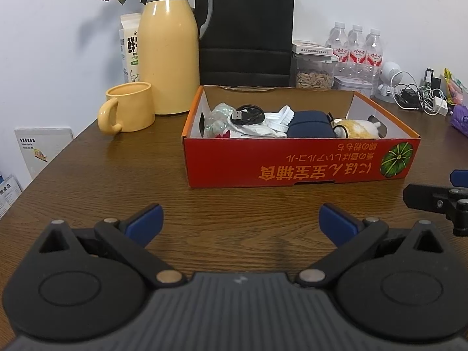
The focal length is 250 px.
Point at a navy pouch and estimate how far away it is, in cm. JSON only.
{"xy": [309, 127], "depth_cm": 33.5}
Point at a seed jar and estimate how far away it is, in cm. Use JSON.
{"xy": [313, 71], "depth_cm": 61.1}
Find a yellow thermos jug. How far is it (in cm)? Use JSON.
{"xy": [169, 48], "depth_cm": 45.9}
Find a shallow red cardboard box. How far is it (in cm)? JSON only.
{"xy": [296, 164], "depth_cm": 28.9}
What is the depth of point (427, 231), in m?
0.071
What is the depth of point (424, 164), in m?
0.359
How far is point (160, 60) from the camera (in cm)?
46.4
